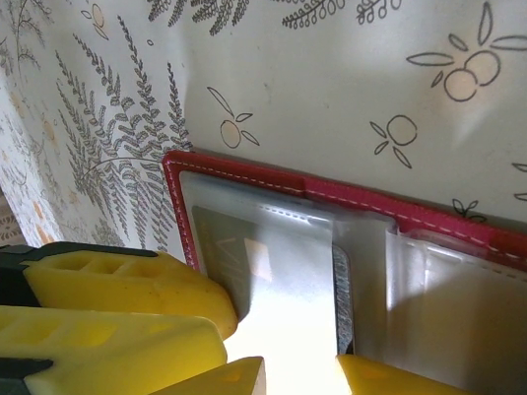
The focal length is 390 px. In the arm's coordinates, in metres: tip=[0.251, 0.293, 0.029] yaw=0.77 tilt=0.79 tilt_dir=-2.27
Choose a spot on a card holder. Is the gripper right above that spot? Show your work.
Card holder: pixel (451, 223)
Going straight down, the gripper lands at: (327, 352)
Gap right in the image ~ 0.023 m
Gap up in the image ~ 0.045 m
Image right, in the arm's axes = (cos(yaw), sin(yaw)) = (cos(0.77), sin(0.77)) = (0.718, 0.696)
Image up, in the arm's axes = (-sin(yaw), cos(yaw)) = (-0.696, 0.718)
Move = gap right * image right + gap up * image up = 0.023 * (0.718, 0.696) + 0.045 * (-0.696, 0.718) = (-0.015, 0.048) m
New position = tip + move = (0.251, 0.293) + (-0.015, 0.048) = (0.236, 0.341) m
Length of the move = sqrt((-0.015)**2 + 0.048**2) = 0.050 m
Lined up (within 0.02 m)? 0.050 >= 0.02, so no
